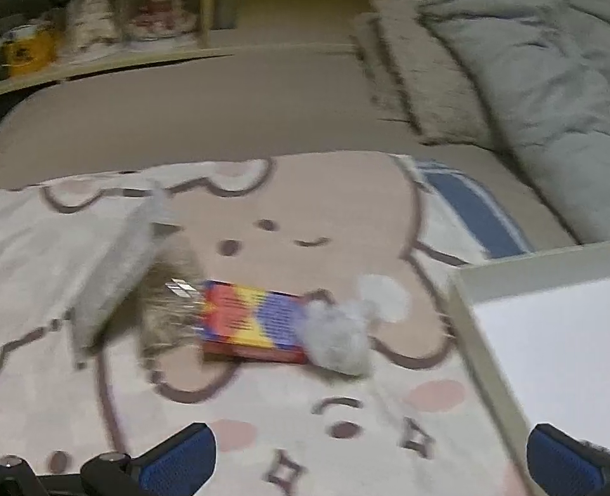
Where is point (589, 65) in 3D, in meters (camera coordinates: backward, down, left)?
(-0.656, -0.331, -0.462)

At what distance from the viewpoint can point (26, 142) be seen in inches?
27.39

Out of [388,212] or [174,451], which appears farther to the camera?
[388,212]

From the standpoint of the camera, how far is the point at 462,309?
0.360 meters

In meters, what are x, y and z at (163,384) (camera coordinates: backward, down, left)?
(-0.343, 0.101, 0.111)

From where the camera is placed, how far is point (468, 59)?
723 millimetres

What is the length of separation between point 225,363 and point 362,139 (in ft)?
1.607

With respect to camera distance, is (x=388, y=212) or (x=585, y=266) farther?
(x=388, y=212)

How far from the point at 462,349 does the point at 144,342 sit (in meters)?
0.269

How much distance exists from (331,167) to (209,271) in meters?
0.225

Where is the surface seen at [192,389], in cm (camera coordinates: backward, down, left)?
(-34.2, 10.4, 8.8)

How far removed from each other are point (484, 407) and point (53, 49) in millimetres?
1163

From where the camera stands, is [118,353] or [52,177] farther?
[52,177]

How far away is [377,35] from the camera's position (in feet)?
3.168

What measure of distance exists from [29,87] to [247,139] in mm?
671

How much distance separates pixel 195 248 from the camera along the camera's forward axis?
0.471m

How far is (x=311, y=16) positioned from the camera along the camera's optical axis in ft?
3.966

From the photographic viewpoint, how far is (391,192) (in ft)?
1.805

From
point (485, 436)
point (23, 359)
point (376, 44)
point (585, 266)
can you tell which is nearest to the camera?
point (485, 436)

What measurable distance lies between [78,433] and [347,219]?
346 millimetres

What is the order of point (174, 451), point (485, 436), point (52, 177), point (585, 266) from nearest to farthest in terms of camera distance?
point (174, 451) < point (485, 436) < point (585, 266) < point (52, 177)

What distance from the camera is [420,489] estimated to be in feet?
0.913

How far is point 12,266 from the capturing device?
1.428 ft
